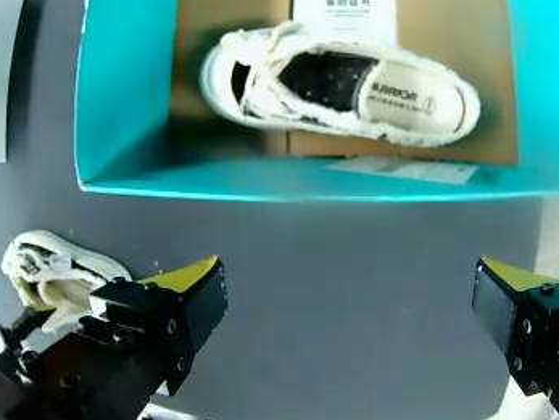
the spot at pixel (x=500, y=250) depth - 32.4 cm.
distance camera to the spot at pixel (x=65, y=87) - 40.1 cm.
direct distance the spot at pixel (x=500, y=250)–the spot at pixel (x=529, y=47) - 22.6 cm.
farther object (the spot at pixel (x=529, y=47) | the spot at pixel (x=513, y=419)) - The spot at pixel (x=513, y=419).
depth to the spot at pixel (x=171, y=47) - 34.6 cm.
